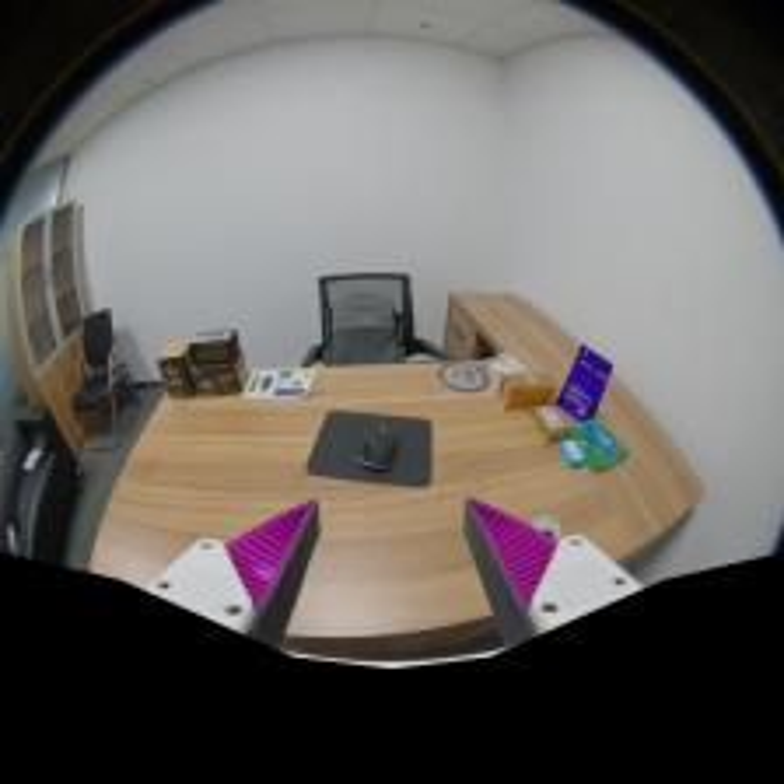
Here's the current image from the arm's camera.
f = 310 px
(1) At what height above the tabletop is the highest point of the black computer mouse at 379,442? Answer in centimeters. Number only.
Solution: 4.6
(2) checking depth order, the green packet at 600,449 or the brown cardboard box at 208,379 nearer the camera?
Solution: green packet
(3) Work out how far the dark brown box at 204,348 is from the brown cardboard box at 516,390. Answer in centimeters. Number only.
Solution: 83.0
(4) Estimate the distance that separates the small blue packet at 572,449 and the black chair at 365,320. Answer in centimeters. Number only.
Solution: 94.0
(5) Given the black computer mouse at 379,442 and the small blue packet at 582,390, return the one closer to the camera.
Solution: black computer mouse
